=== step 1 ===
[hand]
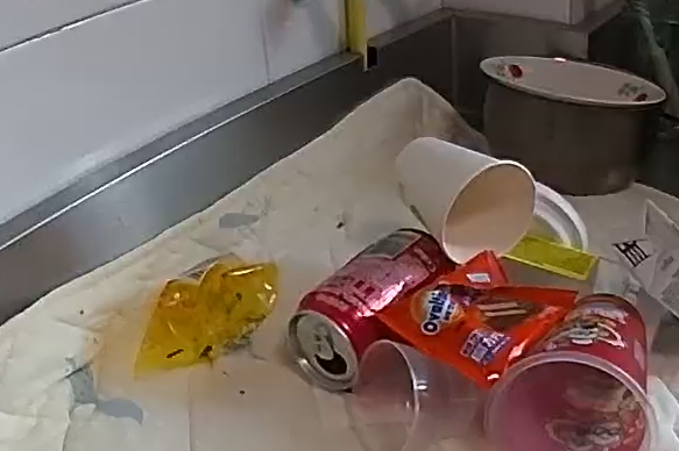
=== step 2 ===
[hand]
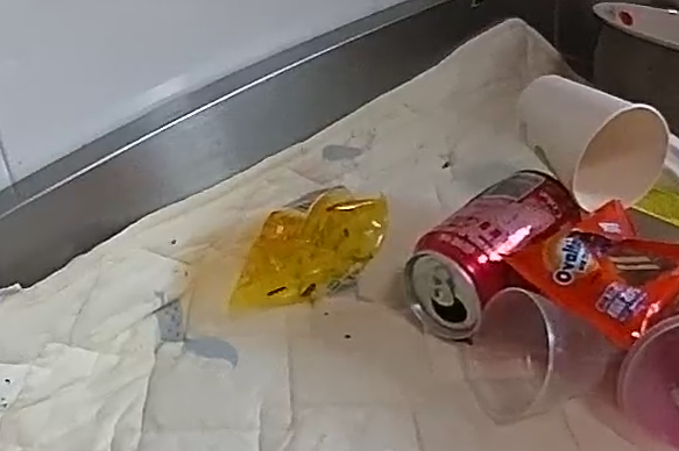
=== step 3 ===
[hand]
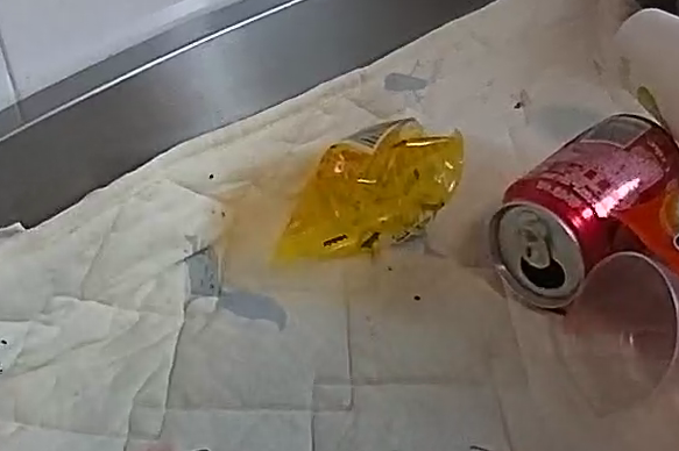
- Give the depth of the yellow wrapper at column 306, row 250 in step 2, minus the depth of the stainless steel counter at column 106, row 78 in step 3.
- 0.111 meters
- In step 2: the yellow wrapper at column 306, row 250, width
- 0.059 meters
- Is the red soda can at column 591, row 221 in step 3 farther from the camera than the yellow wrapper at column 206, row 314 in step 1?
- No
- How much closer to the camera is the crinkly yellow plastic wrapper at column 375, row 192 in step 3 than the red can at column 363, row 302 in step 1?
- 0.069 meters
